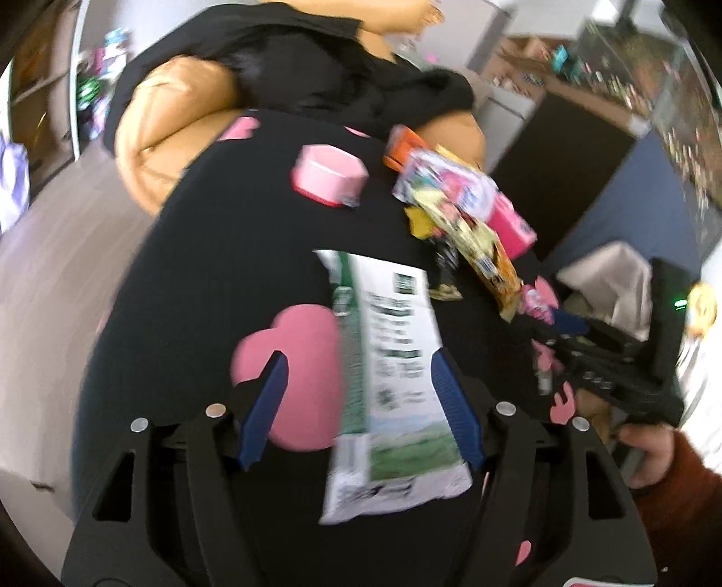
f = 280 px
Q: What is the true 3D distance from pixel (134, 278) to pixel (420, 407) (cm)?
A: 18.2
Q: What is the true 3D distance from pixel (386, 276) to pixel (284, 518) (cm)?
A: 15.2
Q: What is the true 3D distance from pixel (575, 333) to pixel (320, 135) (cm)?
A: 39.6
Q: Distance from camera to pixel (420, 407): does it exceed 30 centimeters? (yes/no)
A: no
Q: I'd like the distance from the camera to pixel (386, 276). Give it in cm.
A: 17.7
